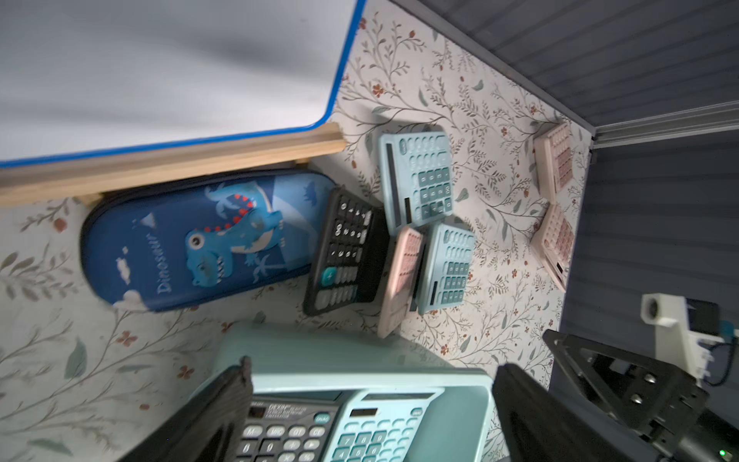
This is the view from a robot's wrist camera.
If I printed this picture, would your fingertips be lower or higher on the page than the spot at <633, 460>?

higher

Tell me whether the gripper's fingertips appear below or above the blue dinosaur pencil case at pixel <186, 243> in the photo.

below

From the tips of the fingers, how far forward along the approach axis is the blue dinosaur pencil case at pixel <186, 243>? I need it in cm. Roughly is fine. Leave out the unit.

14

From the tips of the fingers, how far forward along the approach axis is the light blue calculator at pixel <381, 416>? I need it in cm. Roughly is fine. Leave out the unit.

11

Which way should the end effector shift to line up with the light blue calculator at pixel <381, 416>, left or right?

right

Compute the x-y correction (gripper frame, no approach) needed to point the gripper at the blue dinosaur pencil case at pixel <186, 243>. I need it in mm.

left: 160, down: 23

